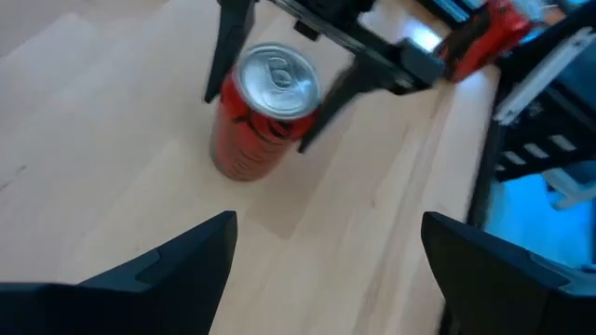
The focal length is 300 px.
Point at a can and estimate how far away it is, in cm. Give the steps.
Position in the image: (270, 93)
Edges: (222, 84), (297, 140)
Size in pixels = sqrt((297 - 222)^2 + (140 - 84)^2) = 94 px
True size ≈ 6.0 cm
Distance from the camera = focal length * true size / size in pixels = 300 * 6.0 / 94 = 19.1 cm
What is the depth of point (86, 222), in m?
0.233
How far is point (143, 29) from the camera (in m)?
0.297
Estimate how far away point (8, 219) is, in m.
0.217
